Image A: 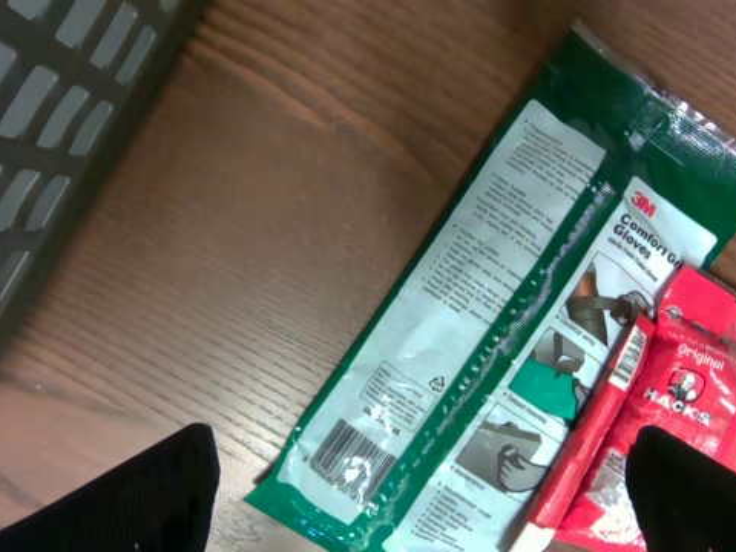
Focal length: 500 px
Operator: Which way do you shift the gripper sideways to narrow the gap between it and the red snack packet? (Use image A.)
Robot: Right.
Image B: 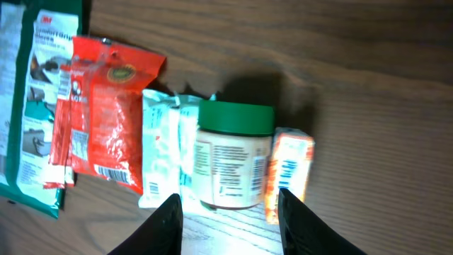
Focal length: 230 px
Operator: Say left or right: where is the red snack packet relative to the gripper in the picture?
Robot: Left.
